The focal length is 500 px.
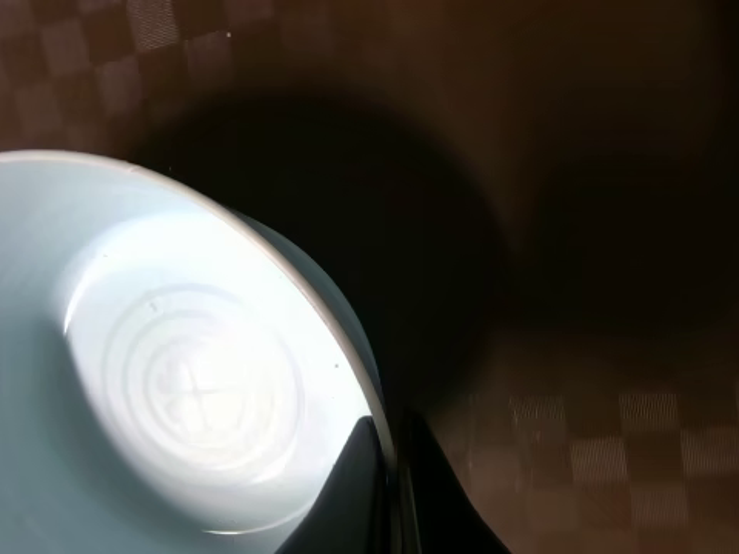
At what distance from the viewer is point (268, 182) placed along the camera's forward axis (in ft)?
0.398

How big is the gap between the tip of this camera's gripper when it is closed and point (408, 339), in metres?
0.034

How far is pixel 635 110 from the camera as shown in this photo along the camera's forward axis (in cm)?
10.4

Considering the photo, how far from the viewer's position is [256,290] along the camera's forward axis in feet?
0.389

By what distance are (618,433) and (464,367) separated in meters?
0.040

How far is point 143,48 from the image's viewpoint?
121 millimetres

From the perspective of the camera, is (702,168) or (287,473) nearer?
(702,168)

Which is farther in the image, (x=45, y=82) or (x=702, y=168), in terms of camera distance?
(x=45, y=82)

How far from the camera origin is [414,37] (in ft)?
0.358

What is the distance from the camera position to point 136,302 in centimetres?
12.5

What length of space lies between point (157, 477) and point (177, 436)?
0.014 meters

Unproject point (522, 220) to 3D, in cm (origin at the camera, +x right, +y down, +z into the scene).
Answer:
(3.5, -1.3, 11.2)

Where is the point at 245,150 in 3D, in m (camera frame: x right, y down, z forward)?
(-0.030, -0.031, 0.121)

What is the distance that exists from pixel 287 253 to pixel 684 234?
0.289 ft

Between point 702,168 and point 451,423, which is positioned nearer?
point 702,168

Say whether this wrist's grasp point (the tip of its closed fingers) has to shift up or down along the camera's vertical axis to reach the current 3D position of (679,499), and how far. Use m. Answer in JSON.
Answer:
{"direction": "down", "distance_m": 0.019}

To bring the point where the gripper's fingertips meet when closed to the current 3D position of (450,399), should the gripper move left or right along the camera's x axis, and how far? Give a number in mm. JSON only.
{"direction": "right", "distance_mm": 18}

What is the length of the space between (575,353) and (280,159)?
0.083m

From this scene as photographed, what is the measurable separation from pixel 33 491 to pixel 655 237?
0.161m

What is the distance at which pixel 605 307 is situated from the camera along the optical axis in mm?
112

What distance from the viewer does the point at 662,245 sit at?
0.353ft

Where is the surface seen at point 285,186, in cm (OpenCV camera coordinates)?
(-2.0, -2.2, 12.1)

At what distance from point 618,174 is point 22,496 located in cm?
16.1

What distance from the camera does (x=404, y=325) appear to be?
12.2 centimetres

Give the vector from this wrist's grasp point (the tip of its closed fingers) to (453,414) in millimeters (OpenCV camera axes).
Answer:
(19, 0, 29)
